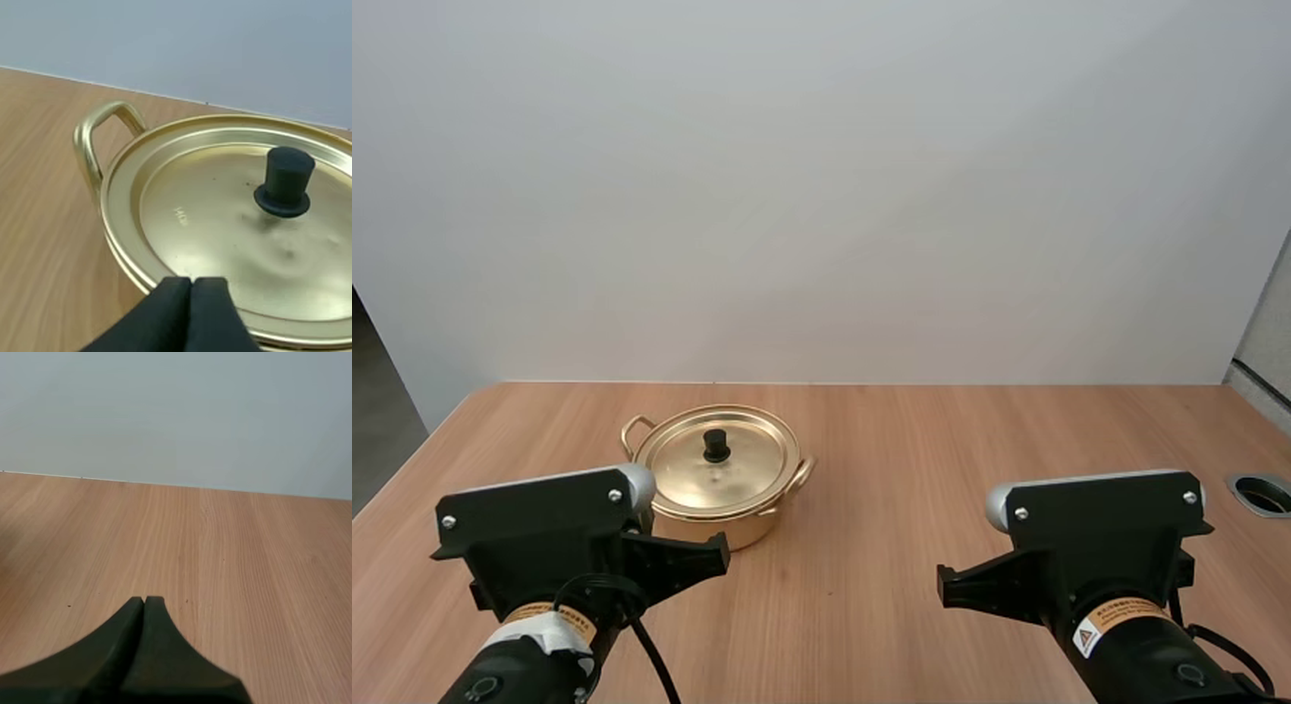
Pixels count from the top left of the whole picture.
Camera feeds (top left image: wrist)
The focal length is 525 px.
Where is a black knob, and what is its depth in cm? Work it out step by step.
Pixel: (285, 180)
Endpoints: (278, 215), (294, 148)
Size in pixels = √((294 − 278)² + (215 − 148)²) = 69 px
True size ≈ 3.2 cm
Distance from the camera = focal length × true size / size in pixels = 525 × 3.2 / 69 = 24.3 cm
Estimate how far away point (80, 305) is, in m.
0.269
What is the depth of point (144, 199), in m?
0.245
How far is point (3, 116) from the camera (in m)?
0.402
